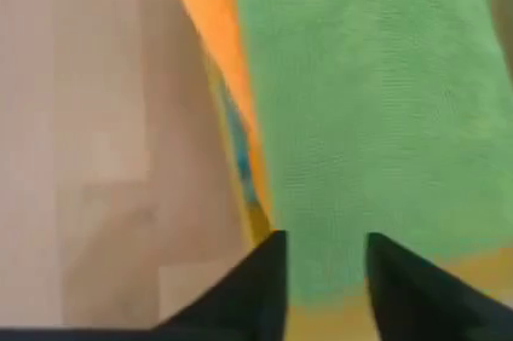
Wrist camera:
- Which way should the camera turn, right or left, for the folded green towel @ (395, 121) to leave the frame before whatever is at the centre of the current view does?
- left
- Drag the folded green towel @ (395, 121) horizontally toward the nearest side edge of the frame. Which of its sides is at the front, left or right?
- right
